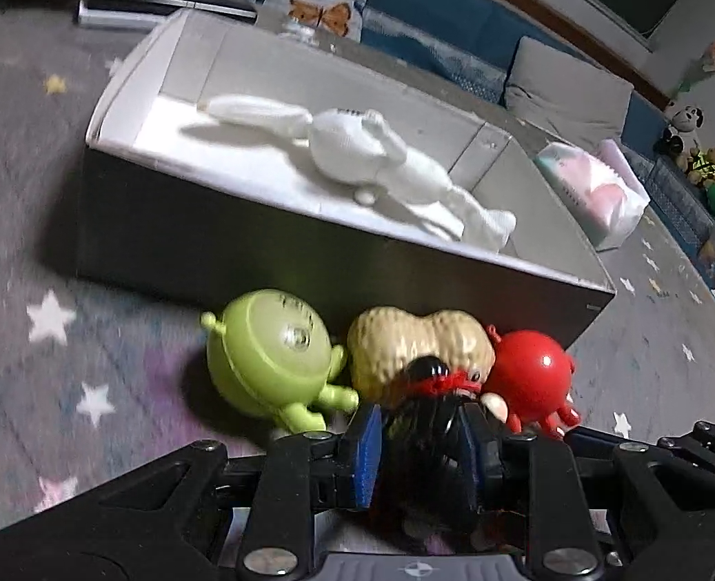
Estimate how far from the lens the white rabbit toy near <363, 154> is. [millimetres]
About 320 mm

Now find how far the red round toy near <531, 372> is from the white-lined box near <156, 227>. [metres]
About 0.188 m

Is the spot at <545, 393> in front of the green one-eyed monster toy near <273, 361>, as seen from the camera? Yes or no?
No

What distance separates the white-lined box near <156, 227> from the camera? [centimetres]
About 19.2 cm

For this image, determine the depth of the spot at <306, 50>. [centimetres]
About 32.5 cm

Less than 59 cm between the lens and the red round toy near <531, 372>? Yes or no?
Yes

